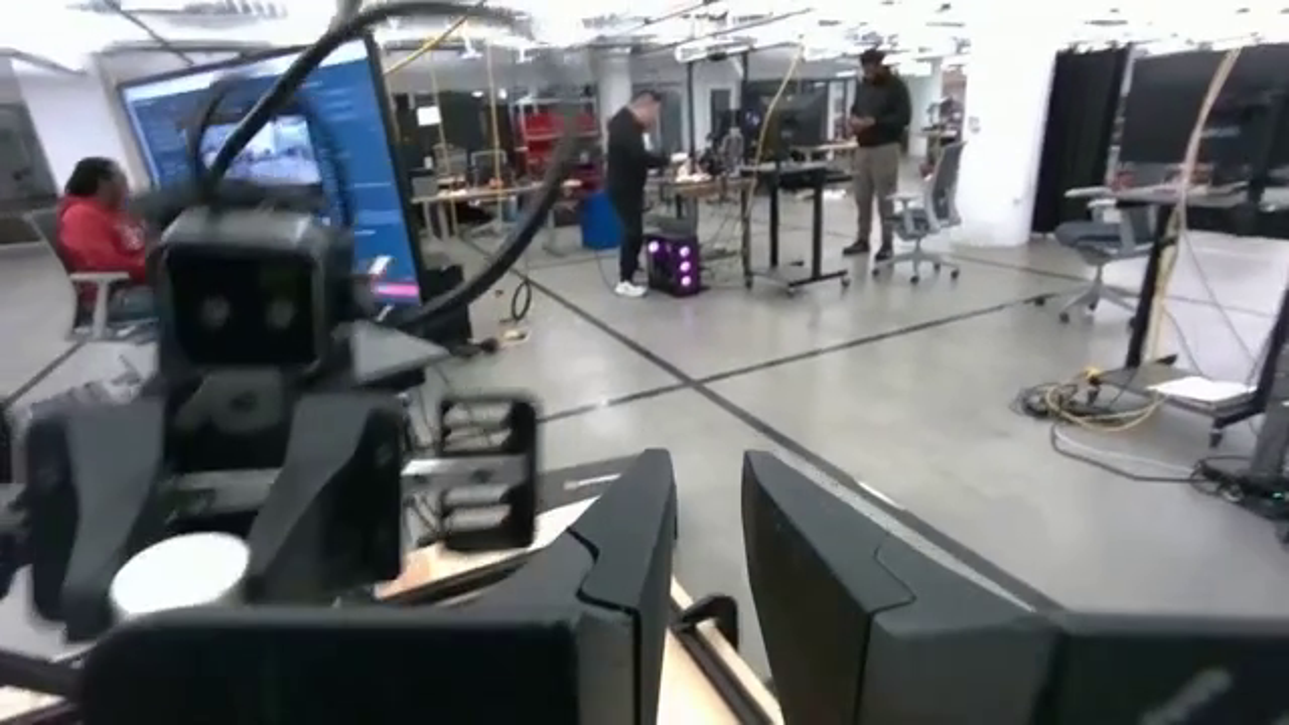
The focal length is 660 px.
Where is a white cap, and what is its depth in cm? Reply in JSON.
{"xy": [186, 572], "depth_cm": 13.0}
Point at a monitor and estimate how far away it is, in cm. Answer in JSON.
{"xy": [289, 160], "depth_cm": 106.8}
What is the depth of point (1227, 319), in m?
2.975
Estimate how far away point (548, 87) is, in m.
5.738
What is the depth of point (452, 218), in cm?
616.0
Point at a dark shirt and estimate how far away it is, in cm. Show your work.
Position in the image: (883, 103)
Edges: (876, 83), (887, 143)
Apparent size = sqrt((887 - 876)**2 + (143 - 83)**2) = 61 px
Physical size ~ 47.5 cm
Depth = focal length * physical size / apparent size = 660 * 47.5 / 61 = 513.9 cm
